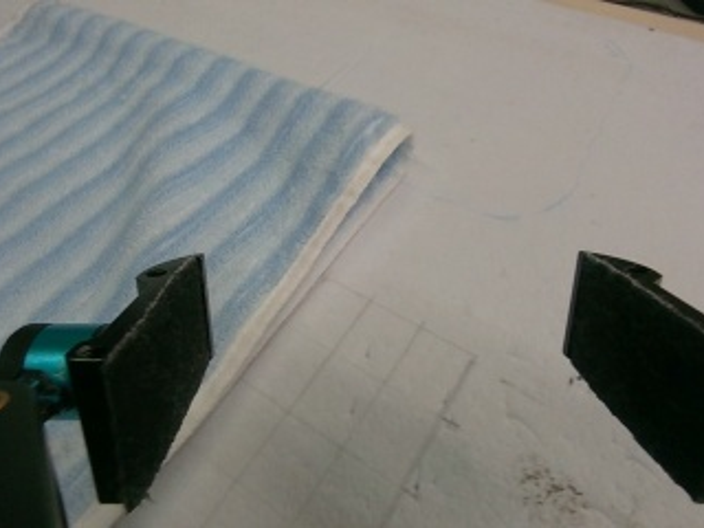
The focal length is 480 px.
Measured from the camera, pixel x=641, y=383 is 8.0 centimeters away.
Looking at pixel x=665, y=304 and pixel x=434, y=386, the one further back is pixel x=434, y=386.
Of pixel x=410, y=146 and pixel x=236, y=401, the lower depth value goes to pixel x=236, y=401.
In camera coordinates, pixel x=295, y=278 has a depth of 16.8 centimeters.
